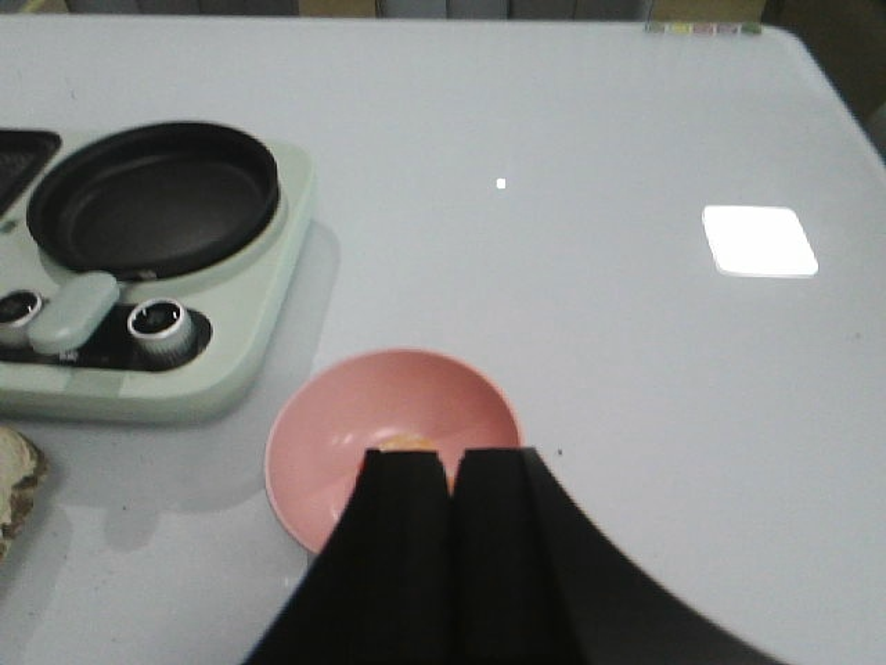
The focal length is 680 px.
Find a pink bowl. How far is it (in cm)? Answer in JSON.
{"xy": [377, 395], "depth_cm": 40.7}
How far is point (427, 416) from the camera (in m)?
0.411
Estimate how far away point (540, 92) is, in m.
0.718
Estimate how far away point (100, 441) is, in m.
0.427
